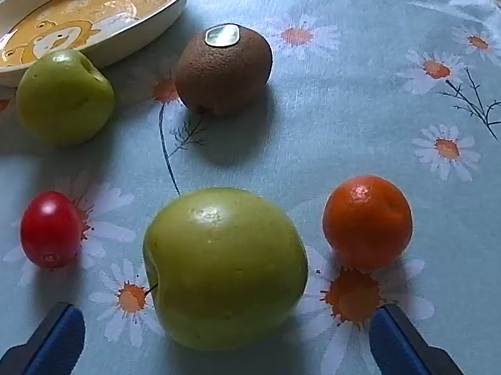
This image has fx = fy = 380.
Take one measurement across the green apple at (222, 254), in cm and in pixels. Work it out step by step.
Physical size ≈ 5.1 cm
Edge pixels: (204, 188), (247, 344)
Size in pixels = √((247 - 204)² + (344 - 188)²) = 162 px
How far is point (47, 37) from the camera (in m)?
0.268
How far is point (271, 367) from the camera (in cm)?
13.1
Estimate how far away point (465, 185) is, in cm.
16.5
